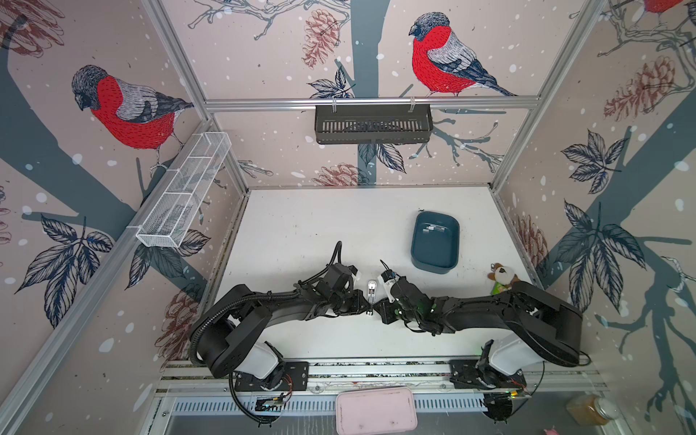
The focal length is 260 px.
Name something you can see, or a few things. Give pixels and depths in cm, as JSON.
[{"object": "aluminium base rail", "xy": [444, 385], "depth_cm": 73.0}, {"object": "teal plastic tray", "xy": [435, 236], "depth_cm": 106.0}]
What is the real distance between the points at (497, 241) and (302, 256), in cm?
76.4
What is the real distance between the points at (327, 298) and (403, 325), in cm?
30.1
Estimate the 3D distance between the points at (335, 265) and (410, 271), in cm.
35.2
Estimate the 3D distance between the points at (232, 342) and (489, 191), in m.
1.17
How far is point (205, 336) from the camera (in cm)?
44.3
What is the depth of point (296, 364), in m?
0.77
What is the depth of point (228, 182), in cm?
116.6
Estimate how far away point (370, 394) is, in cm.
69.6
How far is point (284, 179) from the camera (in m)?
1.25
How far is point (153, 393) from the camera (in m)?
0.73
